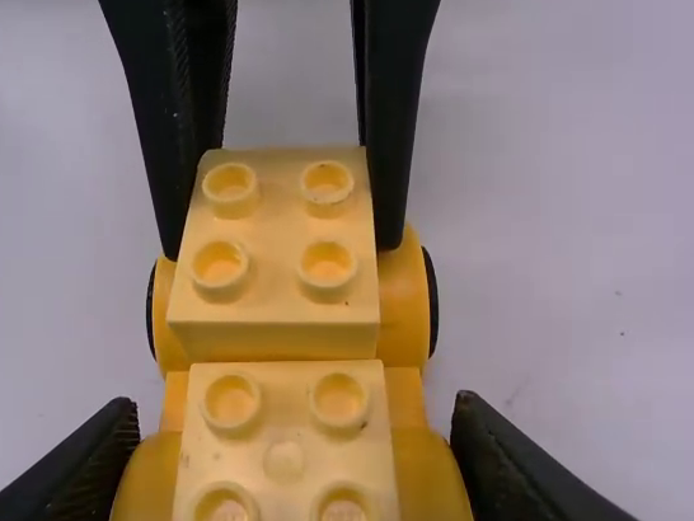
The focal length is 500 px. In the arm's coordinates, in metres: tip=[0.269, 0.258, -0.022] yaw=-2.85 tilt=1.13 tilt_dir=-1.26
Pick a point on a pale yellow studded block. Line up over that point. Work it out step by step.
Pale yellow studded block: pixel (275, 256)
Going straight down, the gripper lands at: (292, 425)
Offset right in the picture ≈ -0.001 m
Offset up in the picture ≈ 0.016 m
Picture right, in the arm's axes = (cos(yaw), sin(yaw)) = (cos(-2.85), sin(-2.85)) = (-0.958, -0.287)
Picture up, in the arm's axes = (-sin(yaw), cos(yaw)) = (0.287, -0.958)
Move = offset right × picture right + offset up × picture up = -0.001 × (-0.958, -0.287) + 0.016 × (0.287, -0.958) = (0.006, -0.015) m
Goal = tip + move = (0.269, 0.258) + (0.006, -0.015) = (0.275, 0.243) m
Length of the move = √(0.006² + (-0.015)²) = 0.016 m
Lined up before the move (within 0.02 m)? 0.016 < 0.02, so yes
